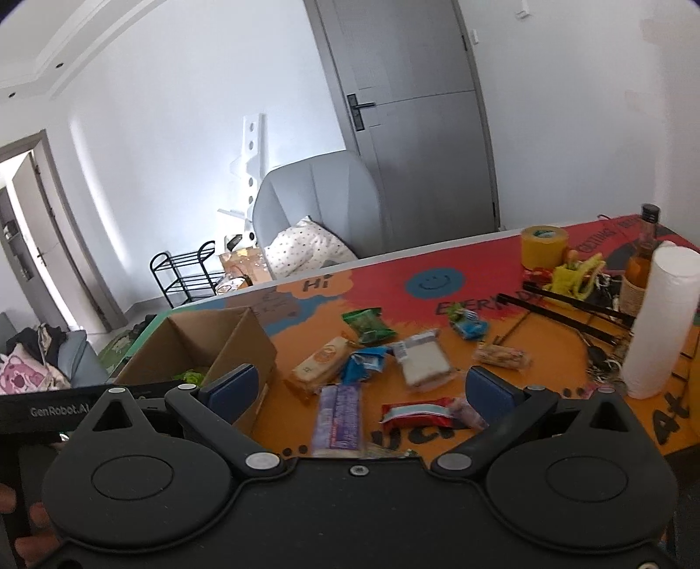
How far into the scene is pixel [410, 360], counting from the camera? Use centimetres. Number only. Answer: 34.5
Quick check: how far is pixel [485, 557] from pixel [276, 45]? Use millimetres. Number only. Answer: 2176
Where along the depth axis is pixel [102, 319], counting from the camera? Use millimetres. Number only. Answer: 2430
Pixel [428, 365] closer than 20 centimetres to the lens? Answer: No
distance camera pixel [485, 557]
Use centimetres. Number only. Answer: 3.2
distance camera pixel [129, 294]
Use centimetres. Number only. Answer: 257.5
